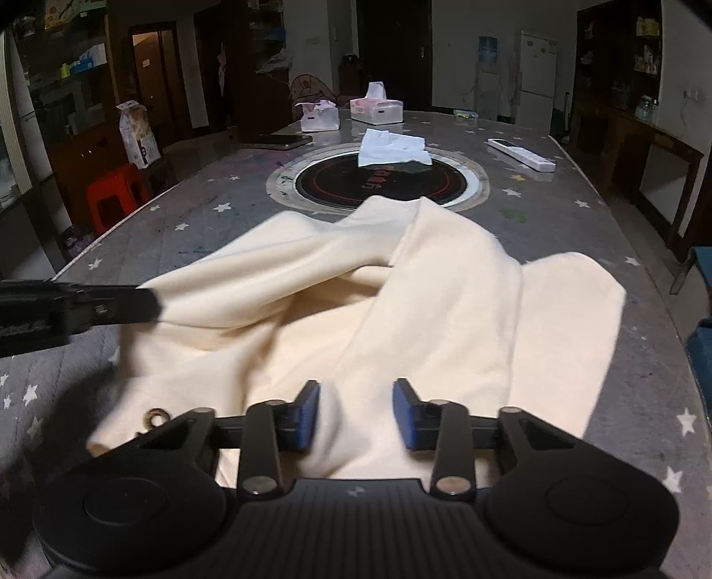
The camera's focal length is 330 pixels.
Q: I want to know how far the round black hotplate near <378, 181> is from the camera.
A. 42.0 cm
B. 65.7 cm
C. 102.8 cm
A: A
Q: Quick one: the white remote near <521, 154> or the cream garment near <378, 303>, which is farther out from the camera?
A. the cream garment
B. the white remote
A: B
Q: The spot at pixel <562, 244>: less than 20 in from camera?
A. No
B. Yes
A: B
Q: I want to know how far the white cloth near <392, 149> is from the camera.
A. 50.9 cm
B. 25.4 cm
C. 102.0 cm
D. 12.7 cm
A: A
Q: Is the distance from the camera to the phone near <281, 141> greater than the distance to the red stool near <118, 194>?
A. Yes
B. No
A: B
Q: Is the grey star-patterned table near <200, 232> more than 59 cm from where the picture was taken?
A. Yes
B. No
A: B
